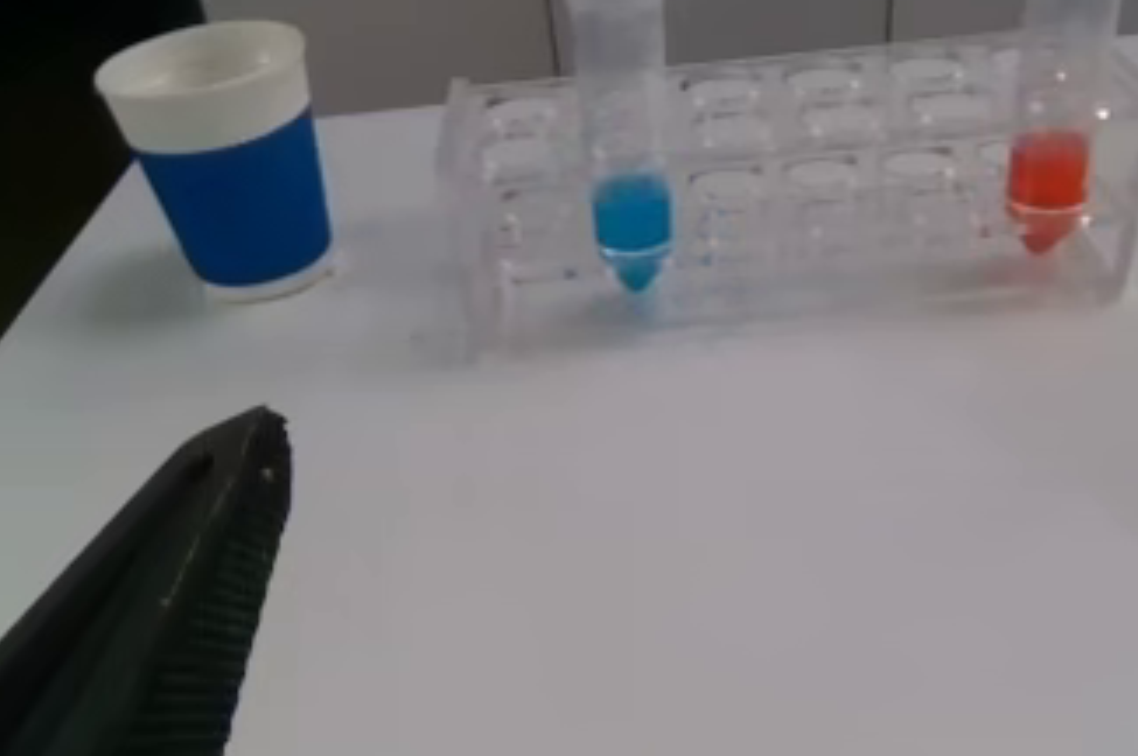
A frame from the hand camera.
I'd like to know the width of the blue-and-white paper cup.
(A) 125 millimetres (B) 65 millimetres
(B)
What would a ruler say the blue-and-white paper cup is, lengthwise?
(A) 106 millimetres (B) 68 millimetres
(A)
